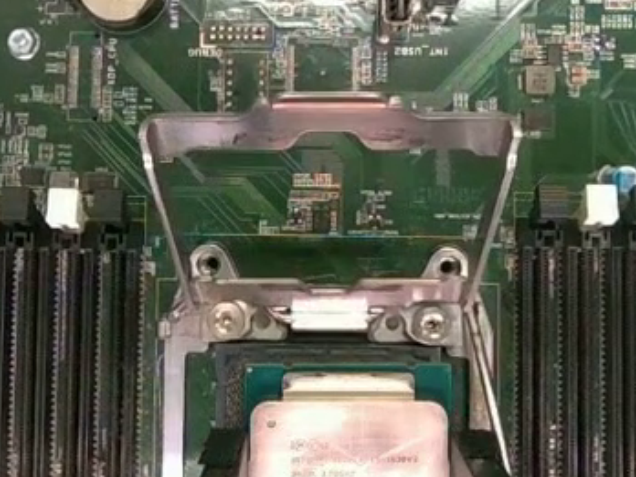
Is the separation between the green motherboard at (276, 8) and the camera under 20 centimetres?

yes

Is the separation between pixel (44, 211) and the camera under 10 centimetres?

no

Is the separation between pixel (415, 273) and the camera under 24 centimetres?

yes

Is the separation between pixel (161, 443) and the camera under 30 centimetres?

yes

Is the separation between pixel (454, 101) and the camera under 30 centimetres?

yes

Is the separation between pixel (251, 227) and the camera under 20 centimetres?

yes

